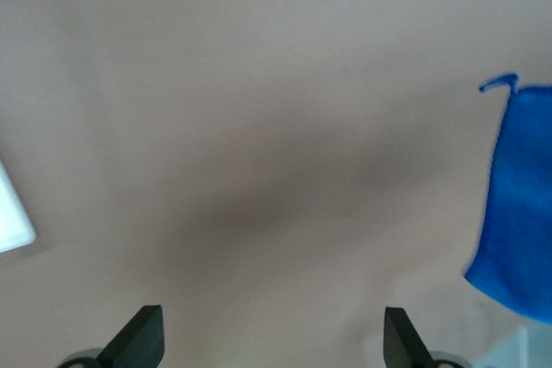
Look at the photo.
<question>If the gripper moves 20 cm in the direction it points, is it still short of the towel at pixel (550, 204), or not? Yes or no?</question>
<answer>No.</answer>
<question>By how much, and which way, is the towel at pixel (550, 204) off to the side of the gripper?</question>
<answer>About 187 mm right.</answer>
